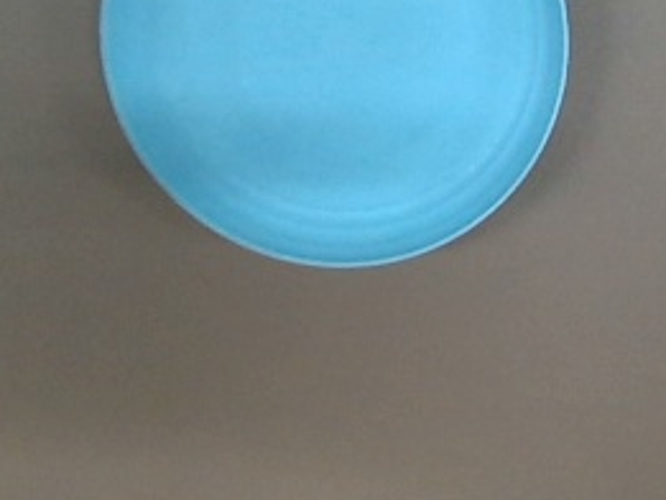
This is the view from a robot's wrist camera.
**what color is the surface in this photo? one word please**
brown

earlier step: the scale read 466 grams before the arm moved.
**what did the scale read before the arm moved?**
466 grams

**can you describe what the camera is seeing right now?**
there's a round, light blue plate or shallow dish at the top of the view, partly cut off by the edge of the photo. the rest is a plain grayish-brown surface with nothing else on it.

**How far apart, point to point, are the spot at 458,475 and the blue plate seen at 333,39? [inches]**
9.4 inches or so.

**Find the distance between the blue plate seen at 333,39 and the camera. [inches]**
Estimated at 17.2 inches.

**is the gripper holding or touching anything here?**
nothing that i can see

